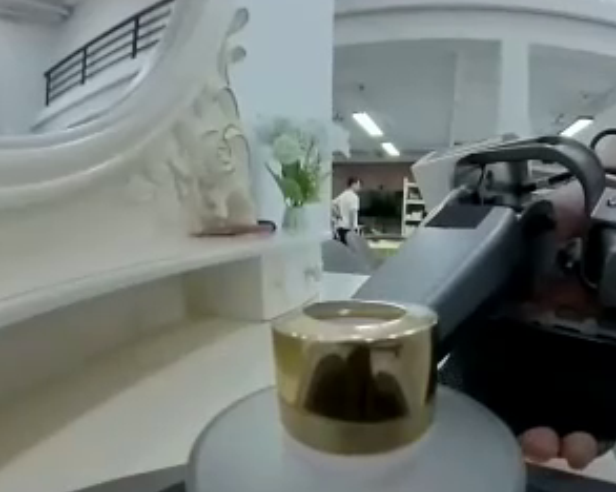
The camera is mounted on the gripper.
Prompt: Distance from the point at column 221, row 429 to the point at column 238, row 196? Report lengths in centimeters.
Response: 34.8cm

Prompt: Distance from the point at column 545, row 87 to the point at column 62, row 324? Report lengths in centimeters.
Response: 436.1cm

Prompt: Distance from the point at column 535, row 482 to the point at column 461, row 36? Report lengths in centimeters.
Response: 318.3cm

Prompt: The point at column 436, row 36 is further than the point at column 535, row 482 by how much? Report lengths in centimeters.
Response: 236.2cm

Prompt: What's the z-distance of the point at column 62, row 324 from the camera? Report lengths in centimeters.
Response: 22.2cm

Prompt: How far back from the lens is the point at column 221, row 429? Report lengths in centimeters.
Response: 8.6cm

